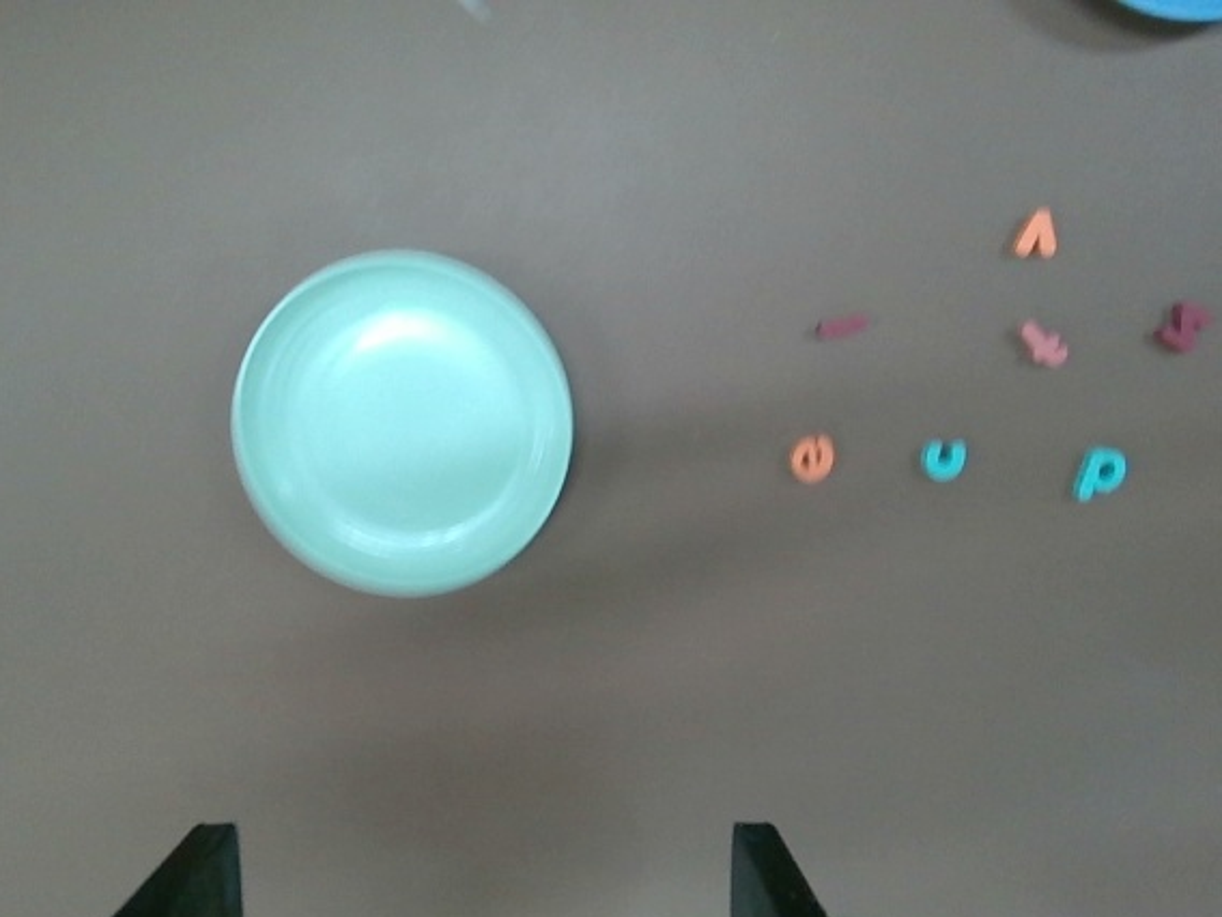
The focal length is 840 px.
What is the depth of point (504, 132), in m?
0.467
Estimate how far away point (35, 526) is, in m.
0.525
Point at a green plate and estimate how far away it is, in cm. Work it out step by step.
Position in the image: (401, 420)
Edge pixels: (281, 301), (524, 545)
Size in the image = sqrt((524 - 281)^2 + (545 - 301)^2) = 344 px
Real size: about 19.8 cm
Depth = focal length * real size / size in the image = 840 * 19.8 / 344 = 48.3 cm
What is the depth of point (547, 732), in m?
0.566
